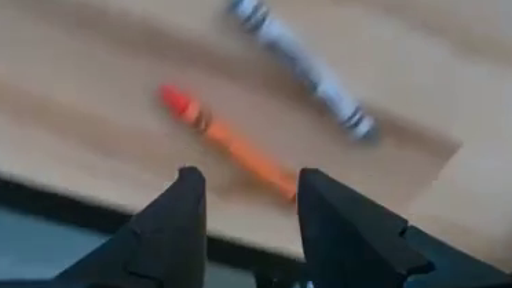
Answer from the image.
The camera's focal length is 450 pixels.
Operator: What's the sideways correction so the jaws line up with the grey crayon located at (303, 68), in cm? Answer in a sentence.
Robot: The left/right displacement of the grey crayon located at (303, 68) relative to the tool tip is 2.4 cm right.
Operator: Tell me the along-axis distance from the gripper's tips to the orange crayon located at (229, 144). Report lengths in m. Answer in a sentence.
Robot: The approach depth from the fingertips to the orange crayon located at (229, 144) is about 0.082 m.
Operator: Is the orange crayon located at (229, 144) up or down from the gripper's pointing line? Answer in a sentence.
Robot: For pointing at the orange crayon located at (229, 144), the required vertical shift in the gripper's own frame is down.
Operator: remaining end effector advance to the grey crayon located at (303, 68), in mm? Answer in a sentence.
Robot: The gripper's remaining advance to be level with the grey crayon located at (303, 68) is 75 mm.
